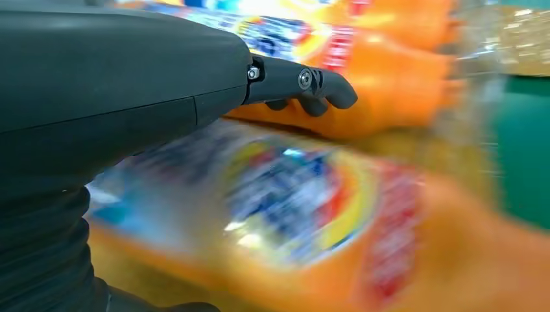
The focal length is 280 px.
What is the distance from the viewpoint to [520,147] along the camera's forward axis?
0.220 m

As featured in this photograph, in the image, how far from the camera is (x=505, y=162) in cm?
21.2

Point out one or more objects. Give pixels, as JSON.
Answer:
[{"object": "label", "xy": [299, 195]}]
